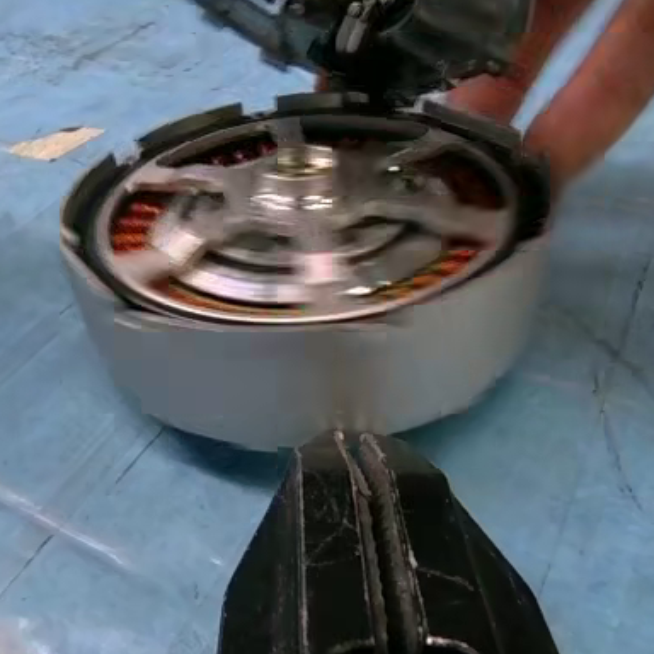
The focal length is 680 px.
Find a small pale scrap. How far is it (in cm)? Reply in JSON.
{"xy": [51, 147], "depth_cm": 23.6}
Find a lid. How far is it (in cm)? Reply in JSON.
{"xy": [389, 38], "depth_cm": 12.4}
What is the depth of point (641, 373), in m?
0.133
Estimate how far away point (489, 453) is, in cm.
12.3
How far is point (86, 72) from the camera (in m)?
0.288
